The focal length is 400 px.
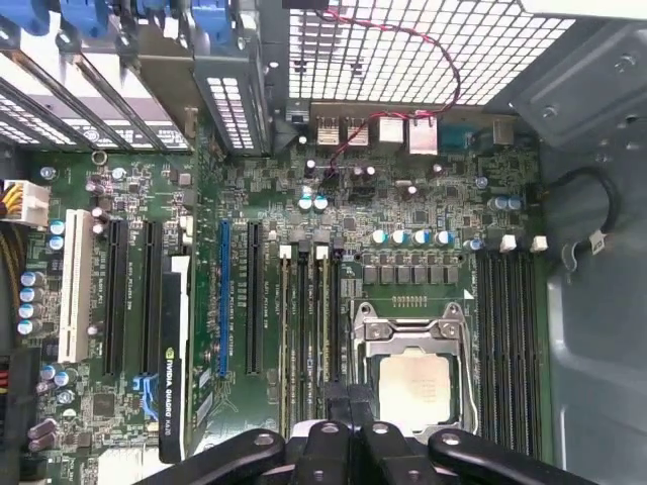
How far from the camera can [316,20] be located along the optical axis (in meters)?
0.14

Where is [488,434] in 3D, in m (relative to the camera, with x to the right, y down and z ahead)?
(0.102, 0.114, 0.243)

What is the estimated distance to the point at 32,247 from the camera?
0.767 ft

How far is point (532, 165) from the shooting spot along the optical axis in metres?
0.27

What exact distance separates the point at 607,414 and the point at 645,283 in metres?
0.07

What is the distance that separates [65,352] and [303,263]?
0.462ft

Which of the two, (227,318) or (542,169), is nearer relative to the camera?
(227,318)

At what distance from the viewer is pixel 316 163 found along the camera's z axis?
252mm

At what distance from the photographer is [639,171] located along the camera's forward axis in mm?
192

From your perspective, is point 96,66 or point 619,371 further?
point 619,371

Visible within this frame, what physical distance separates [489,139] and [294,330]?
16.8cm

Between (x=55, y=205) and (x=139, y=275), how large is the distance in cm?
6.6

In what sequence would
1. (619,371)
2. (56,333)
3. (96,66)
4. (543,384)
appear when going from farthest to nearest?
(543,384)
(56,333)
(619,371)
(96,66)

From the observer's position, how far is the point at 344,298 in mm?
248

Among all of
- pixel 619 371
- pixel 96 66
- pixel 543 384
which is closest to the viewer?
pixel 96 66

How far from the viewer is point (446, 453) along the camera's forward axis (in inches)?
4.12

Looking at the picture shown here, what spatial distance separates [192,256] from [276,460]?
0.320 feet

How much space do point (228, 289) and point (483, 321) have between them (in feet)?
0.52

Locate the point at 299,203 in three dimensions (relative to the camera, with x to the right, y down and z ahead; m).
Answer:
(-0.013, -0.027, 0.243)

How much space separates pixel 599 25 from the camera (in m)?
0.15

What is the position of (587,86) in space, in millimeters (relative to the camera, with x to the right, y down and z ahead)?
(116, -71, 173)

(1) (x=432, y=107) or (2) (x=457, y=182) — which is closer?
(1) (x=432, y=107)

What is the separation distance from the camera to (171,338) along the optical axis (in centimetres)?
17.1
